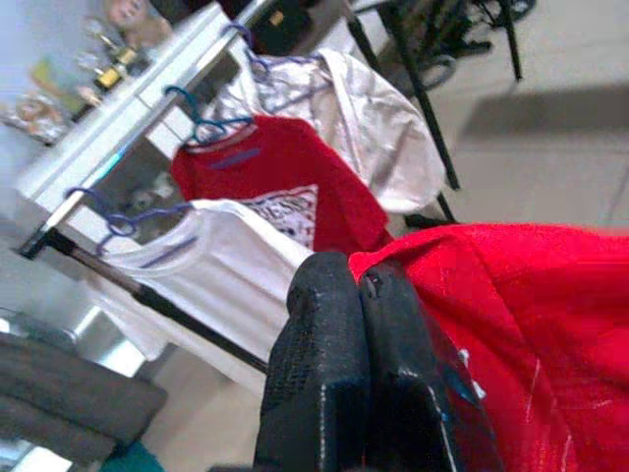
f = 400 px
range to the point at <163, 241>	63.4 centimetres
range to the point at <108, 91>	113.0 centimetres
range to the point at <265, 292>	73.3 centimetres
